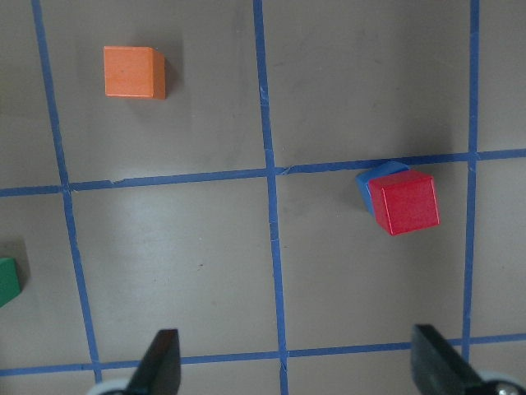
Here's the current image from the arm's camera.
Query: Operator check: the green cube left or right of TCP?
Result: left
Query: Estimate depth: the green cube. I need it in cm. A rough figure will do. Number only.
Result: 46
